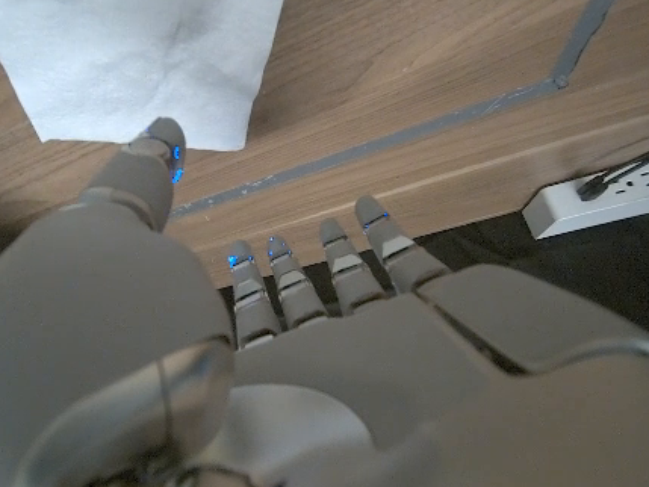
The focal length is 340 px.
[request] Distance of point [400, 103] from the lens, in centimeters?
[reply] 27.4 centimeters
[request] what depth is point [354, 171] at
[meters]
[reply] 0.345 meters
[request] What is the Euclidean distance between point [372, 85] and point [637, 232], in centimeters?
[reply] 43.5 centimeters
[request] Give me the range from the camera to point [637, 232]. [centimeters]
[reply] 49.6 centimeters
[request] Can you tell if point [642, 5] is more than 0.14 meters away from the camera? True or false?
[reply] true
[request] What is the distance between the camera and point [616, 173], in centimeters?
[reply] 43.2 centimeters
